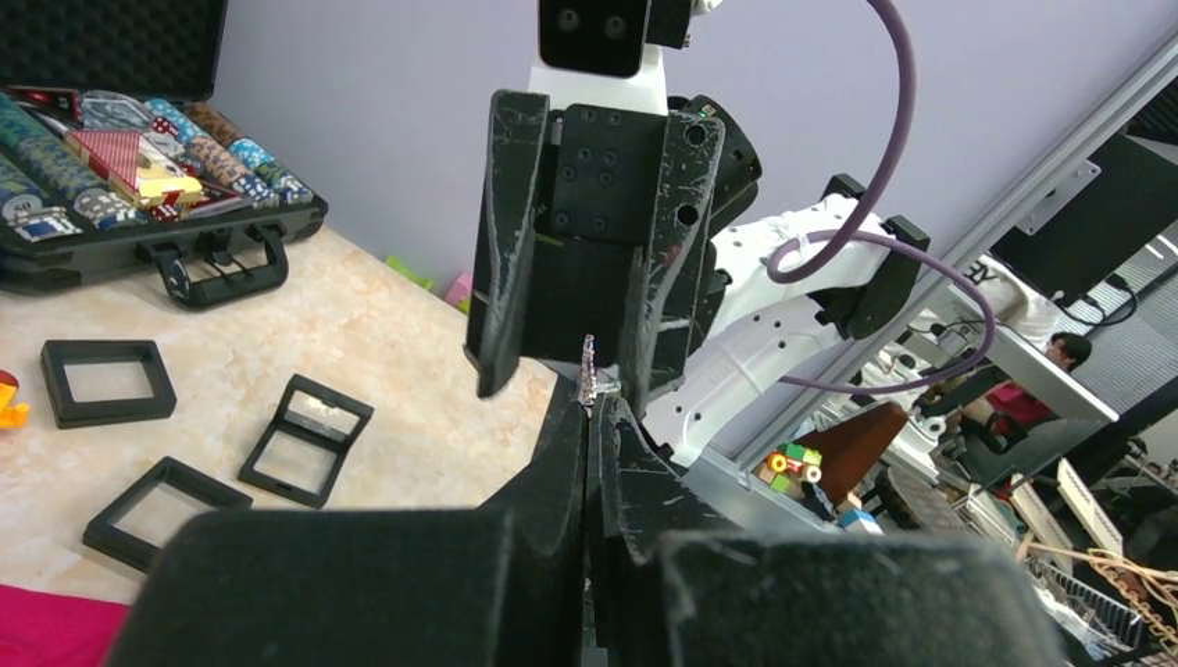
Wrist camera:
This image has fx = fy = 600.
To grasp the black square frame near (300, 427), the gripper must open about 3 inches.
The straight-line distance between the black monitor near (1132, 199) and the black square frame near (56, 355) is 47 inches.
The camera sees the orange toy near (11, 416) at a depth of 15 inches.
